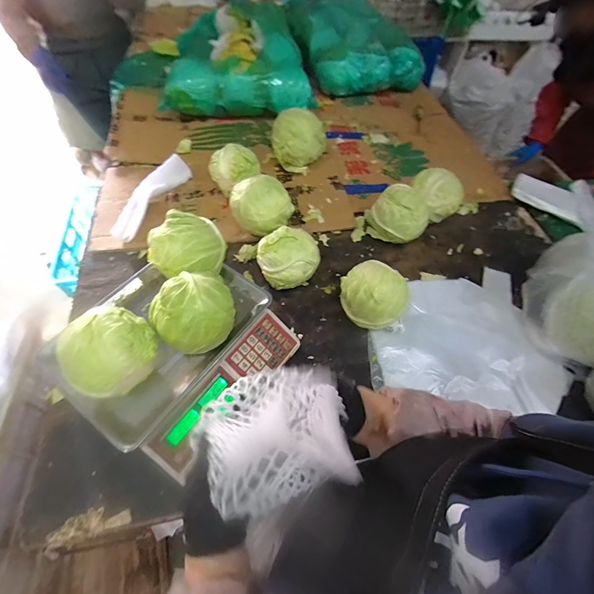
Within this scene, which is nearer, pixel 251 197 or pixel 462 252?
pixel 251 197

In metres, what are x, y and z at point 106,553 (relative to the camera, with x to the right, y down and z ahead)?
(-0.442, 0.596, 0.756)

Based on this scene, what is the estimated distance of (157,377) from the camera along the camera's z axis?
1.762 feet

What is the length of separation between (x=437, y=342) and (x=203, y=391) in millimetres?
491

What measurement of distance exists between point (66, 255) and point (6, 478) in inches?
51.18

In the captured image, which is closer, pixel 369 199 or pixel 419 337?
pixel 419 337

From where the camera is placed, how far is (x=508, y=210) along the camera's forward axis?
3.250ft

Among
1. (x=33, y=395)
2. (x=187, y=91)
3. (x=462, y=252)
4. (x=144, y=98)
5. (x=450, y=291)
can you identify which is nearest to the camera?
(x=33, y=395)

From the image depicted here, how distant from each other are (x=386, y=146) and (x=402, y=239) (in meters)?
0.502

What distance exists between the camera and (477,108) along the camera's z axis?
215.9cm

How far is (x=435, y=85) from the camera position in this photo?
214.1 centimetres

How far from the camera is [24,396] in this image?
0.593m

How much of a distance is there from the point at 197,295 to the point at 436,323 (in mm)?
532

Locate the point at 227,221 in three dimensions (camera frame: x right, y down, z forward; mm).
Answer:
(-183, -201, 861)

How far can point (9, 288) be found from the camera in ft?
5.925

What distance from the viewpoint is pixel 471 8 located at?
5.415 feet

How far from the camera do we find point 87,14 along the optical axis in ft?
4.075

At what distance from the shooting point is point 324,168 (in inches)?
39.79

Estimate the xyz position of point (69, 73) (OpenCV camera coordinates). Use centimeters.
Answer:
(-93.9, -92.2, 134.0)

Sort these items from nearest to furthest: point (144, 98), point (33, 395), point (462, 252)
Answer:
point (33, 395)
point (462, 252)
point (144, 98)

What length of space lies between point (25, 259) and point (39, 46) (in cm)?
118.5

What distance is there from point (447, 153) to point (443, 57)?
4.309ft

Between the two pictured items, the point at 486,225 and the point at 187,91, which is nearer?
the point at 486,225
